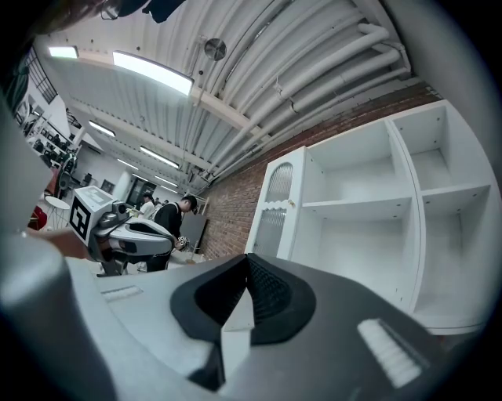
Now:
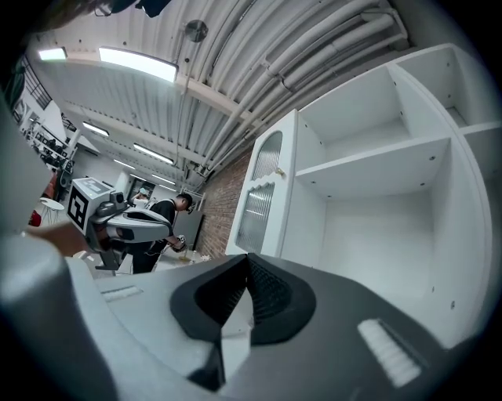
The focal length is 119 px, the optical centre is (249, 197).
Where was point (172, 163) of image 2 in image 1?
[178, 167]
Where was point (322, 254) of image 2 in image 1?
[318, 261]
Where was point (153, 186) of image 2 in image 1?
[154, 186]
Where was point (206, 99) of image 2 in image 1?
[218, 112]
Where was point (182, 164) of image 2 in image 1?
[186, 168]
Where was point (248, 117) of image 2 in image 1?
[257, 133]
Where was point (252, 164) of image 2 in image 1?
[266, 187]
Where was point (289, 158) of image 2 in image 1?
[298, 191]
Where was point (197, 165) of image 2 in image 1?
[201, 170]
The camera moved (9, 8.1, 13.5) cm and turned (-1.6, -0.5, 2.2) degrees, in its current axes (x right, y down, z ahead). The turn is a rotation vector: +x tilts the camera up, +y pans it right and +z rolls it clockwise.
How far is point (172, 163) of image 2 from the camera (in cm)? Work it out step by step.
Same point in image 1: (178, 167)
Lens distortion: too large to triangulate
Depth ≈ 290.5 cm
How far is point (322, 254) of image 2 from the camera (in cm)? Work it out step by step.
Same point in image 1: (318, 261)
Lens distortion: too large to triangulate
Depth ≈ 39.2 cm
